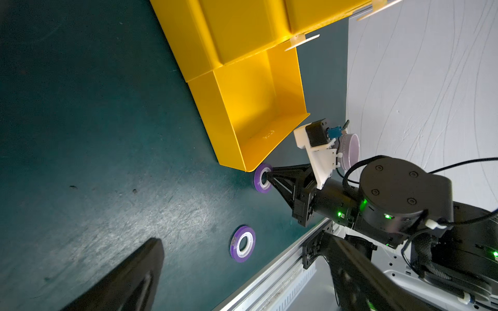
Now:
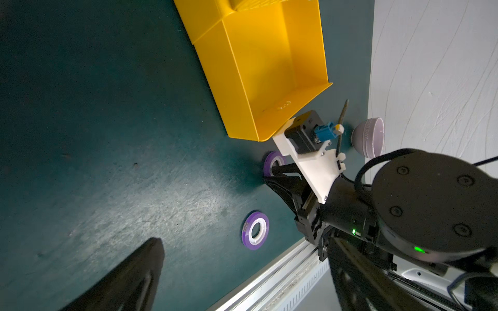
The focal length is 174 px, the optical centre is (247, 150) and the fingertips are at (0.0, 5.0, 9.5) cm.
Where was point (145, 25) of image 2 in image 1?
[145, 68]
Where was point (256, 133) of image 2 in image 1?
[243, 162]
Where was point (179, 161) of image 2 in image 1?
[173, 185]
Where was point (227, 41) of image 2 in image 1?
[217, 86]
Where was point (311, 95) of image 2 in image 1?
[293, 125]
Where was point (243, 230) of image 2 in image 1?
[232, 244]
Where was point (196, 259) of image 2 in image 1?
[188, 274]
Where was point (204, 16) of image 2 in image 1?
[197, 64]
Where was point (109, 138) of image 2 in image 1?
[111, 169]
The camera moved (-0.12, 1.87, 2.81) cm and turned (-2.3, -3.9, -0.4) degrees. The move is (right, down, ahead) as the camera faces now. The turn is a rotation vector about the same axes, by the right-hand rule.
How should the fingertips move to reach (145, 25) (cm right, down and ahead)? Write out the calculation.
In image 1: (145, 68)
Lens distortion: small
Corrected for the turn = (145, 68) rotated by (2.3, 3.9, 0.4) degrees = (159, 62)
Shift in y = 62 - 25 = 37 px
Pixels from centre = 62 - 150 = -88 px
Depth = (focal length · move down - pixels from centre · move ahead) / shift = (174 · 1.87 - (-88) · 2.81) / 37 = (325.38 - (-247.28)) / 37 = 572.66 / 37 = 15.5 cm
Right of the camera ≈ -9.1 cm
Down from the camera ≈ -10.5 cm
From the fingertips = (right, down, depth) - fingertips = (-9.1, -10.5, 15.5) - (0.0, 5.0, 9.5) = (-9.1, -15.5, 6.0) cm
Between the fingers? no
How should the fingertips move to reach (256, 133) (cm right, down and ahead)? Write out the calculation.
In image 1: (243, 162)
Lens distortion: small, but non-square pixels can throw off triangulation
Estimated depth ≈ 18.5 cm
Right of the camera = (x - centre x) · depth / focal length = (256 - 247) · 18.5 / 174 = 1.0 cm
Down from the camera = (y - centre y) · depth / focal length = (133 - 150) · 18.5 / 174 = -1.8 cm
From the fingertips = (right, down, depth) - fingertips = (1.0, -1.8, 18.5) - (0.0, 5.0, 9.5) = (1.0, -6.8, 9.0) cm
Between the fingers? no
